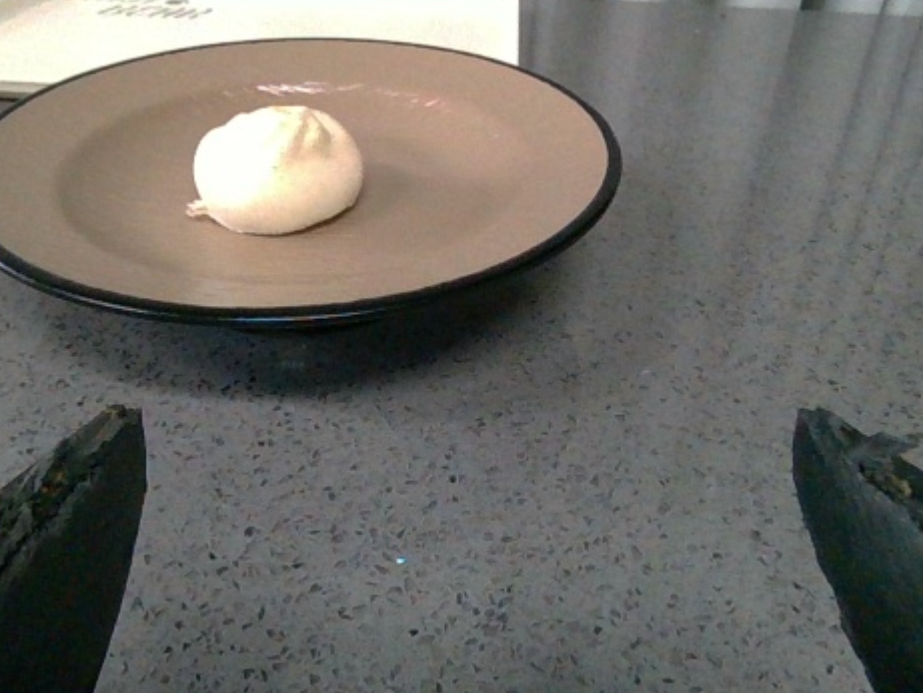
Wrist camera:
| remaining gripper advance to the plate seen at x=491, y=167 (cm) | 20.2 |
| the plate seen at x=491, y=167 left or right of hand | right |
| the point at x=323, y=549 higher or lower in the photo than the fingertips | lower |
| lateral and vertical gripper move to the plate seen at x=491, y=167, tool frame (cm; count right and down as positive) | (3.1, 5.4) |
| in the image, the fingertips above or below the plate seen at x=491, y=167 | below |
